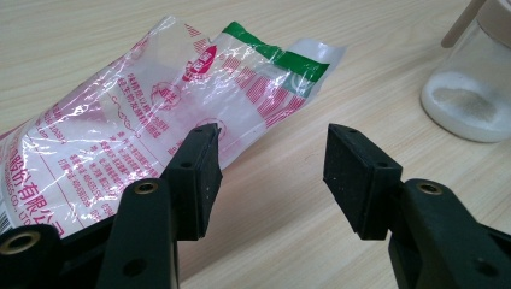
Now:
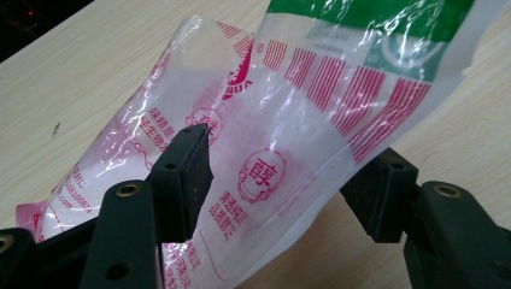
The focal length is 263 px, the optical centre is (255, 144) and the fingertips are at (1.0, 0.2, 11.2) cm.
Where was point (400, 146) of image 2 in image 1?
[294, 148]
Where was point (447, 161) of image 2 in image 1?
[318, 161]
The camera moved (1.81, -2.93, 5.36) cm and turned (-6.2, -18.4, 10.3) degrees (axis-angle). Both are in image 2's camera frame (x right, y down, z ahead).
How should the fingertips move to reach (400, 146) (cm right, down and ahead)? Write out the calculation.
Match in image 1: (294, 148)
Lens distortion: small
With the camera's turn undone = (294, 148) rotated by (6.2, 18.4, -10.3) degrees = (386, 102)
Parallax in y = 102 − 146 = -44 px
Pixels from centre = 102 − 144 = -42 px
Depth = (focal length × move down − pixels from centre × move ahead) / parallax = (263 × (-2.93) − (-42) × 5.36) / (-44) = (-770.59 − (-225.12)) / (-44) = -545.47 / (-44) = 12.4 cm
Right of the camera = (x − centre x) × depth / focal length = (400 − 255) × 12.4 / 263 = 6.8 cm
Down from the camera = (y − centre y) × depth / focal length = (146 − 144) × 12.4 / 263 = 0.1 cm
Offset = (right, down, depth) − fingertips = (6.8, 0.1, 12.4) − (1.0, 0.2, 11.2) = (5.8, -0.1, 1.2) cm
Would closing now pinch that exact spot? no
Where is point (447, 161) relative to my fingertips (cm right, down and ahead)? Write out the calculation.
Match in image 1: (318, 161)
Lens distortion: small
With the camera's turn undone = (318, 161) rotated by (6.2, 18.4, -10.3) degrees = (418, 111)
Parallax in y = 111 − 161 = -50 px
Pixels from centre = 111 − 144 = -33 px
Depth = (focal length × move down − pixels from centre × move ahead) / parallax = (263 × (-2.93) − (-33) × 5.36) / (-50) = (-770.59 − (-176.88)) / (-50) = -593.71 / (-50) = 11.9 cm
Right of the camera = (x − centre x) × depth / focal length = (447 − 255) × 11.9 / 263 = 8.7 cm
Down from the camera = (y − centre y) × depth / focal length = (161 − 144) × 11.9 / 263 = 0.8 cm
Offset = (right, down, depth) − fingertips = (8.7, 0.8, 11.9) − (1.0, 0.2, 11.2) = (7.7, 0.6, 0.7) cm
Would closing now pinch that exact spot? no
